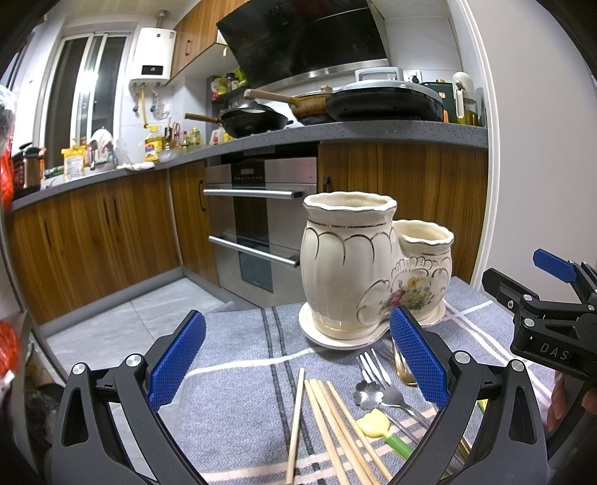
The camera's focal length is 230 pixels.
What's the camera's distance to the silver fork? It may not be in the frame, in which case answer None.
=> 19.5 cm.
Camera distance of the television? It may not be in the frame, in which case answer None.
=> None
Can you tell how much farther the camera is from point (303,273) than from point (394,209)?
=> 3.3 cm.
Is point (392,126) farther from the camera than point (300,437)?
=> Yes.
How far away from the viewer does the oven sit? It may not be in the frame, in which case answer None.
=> 79.8 cm.
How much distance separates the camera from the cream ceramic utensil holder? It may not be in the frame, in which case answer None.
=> 17.8 cm.
